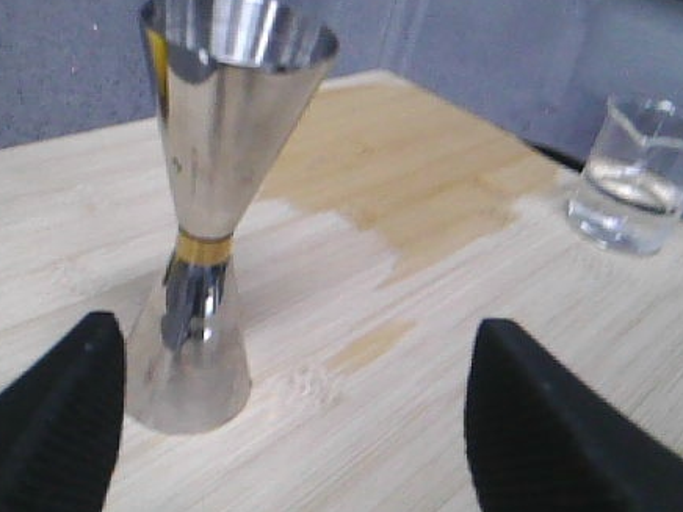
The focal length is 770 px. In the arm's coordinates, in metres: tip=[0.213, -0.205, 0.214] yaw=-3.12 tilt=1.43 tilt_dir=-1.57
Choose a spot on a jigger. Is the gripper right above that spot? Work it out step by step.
Jigger: at (237, 108)
Spot straight below the gripper: below the picture
Offset right in the picture ≈ -0.015 m
Offset up in the picture ≈ 0.066 m
Picture right, in the arm's axes = (cos(yaw), sin(yaw)) = (cos(-3.12), sin(-3.12)) = (-1.000, -0.022)
Picture up, in the arm's axes = (-sin(yaw), cos(yaw)) = (0.022, -1.000)
Move = offset right × picture right + offset up × picture up = -0.015 × (-1.000, -0.022) + 0.066 × (0.022, -1.000) = (0.016, -0.066) m
Goal = tip + move = (0.213, -0.205) + (0.016, -0.066) = (0.229, -0.271) m
Length of the move = √(0.016² + (-0.066)²) = 0.068 m
Lined up (within 0.02 m)? 0.068 ≥ 0.02, so no
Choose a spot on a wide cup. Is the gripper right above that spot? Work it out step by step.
Wide cup: at (652, 149)
Spot straight below the gripper: below the picture
Offset right in the picture ≈ 0.162 m
Offset up in the picture ≈ 0.201 m
Picture right, in the arm's axes = (cos(yaw), sin(yaw)) = (cos(-3.12), sin(-3.12)) = (-1.000, -0.022)
Picture up, in the arm's axes = (-sin(yaw), cos(yaw)) = (0.022, -1.000)
Move = offset right × picture right + offset up × picture up = 0.162 × (-1.000, -0.022) + 0.201 × (0.022, -1.000) = (-0.158, -0.205) m
Goal = tip + move = (0.213, -0.205) + (-0.158, -0.205) = (0.055, -0.410) m
Length of the move = √((-0.158)² + (-0.205)²) = 0.259 m
Lined up (within 0.02 m)? 0.259 ≥ 0.02, so no
